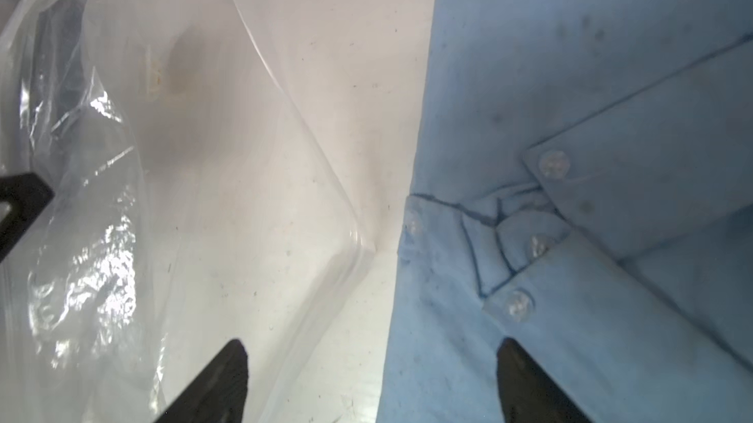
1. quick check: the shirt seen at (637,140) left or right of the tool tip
Should be right.
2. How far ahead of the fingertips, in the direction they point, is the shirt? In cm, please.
The shirt is 6.2 cm ahead.
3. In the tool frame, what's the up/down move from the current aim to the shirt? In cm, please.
A correction of 3.4 cm up.
